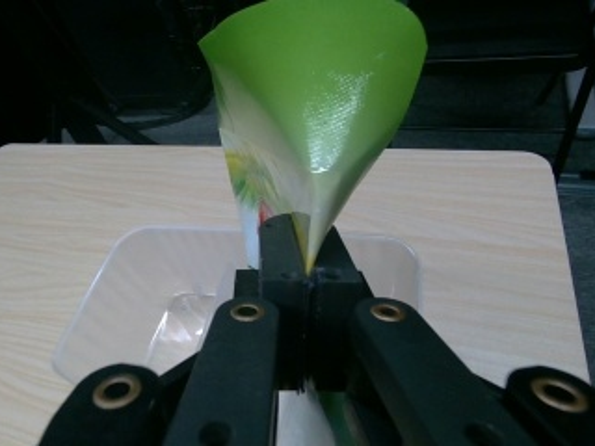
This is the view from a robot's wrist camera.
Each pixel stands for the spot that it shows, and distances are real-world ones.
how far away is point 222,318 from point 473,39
1.062 m
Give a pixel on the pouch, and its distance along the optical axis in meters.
311,119, 0.089 m
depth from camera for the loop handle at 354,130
not in frame
